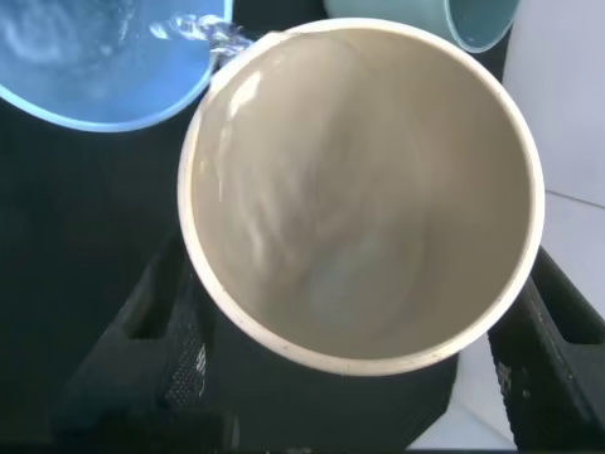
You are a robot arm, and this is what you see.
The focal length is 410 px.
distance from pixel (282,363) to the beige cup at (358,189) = 11.2 in
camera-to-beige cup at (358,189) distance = 4.8 in
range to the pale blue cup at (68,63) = 7.5 in
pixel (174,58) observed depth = 6.1 in
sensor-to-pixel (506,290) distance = 2.9 in
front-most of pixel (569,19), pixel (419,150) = Pixel (419,150)
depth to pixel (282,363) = 14.6 in
